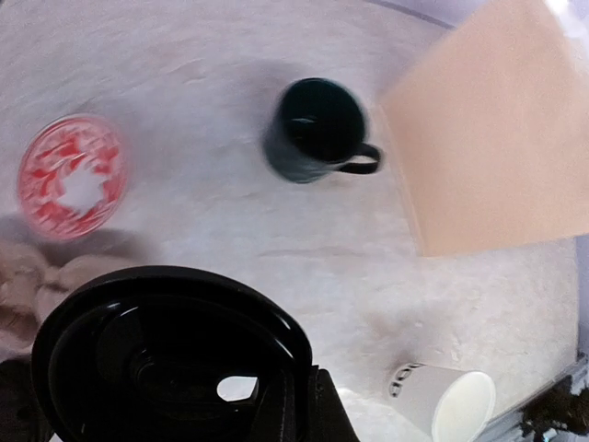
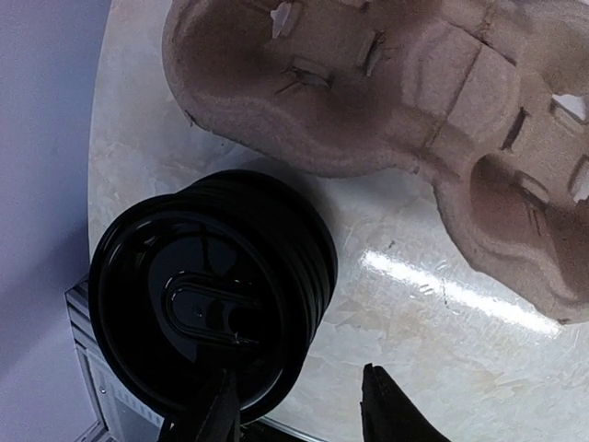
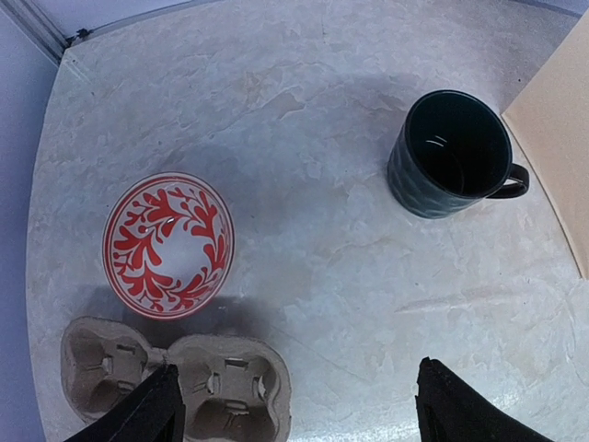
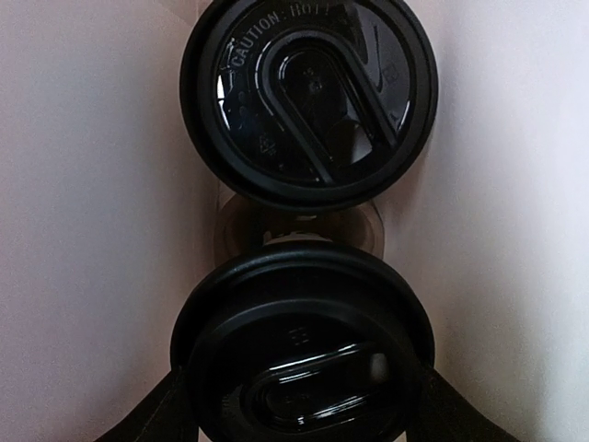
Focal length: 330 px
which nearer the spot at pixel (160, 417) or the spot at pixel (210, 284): The spot at pixel (160, 417)
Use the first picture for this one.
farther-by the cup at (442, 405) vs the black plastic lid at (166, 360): 6.5 in
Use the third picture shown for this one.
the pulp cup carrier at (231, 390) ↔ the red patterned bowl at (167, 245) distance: 5.6 in
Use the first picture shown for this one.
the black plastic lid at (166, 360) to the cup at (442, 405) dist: 10.8 in
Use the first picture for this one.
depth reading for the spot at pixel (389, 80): 16.8 in
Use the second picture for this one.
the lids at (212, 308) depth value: 4.7 in
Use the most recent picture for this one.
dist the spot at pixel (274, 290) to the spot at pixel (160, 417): 1.8 in
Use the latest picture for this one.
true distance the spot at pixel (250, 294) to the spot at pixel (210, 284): 0.6 in
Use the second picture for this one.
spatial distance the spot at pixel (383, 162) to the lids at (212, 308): 3.2 in
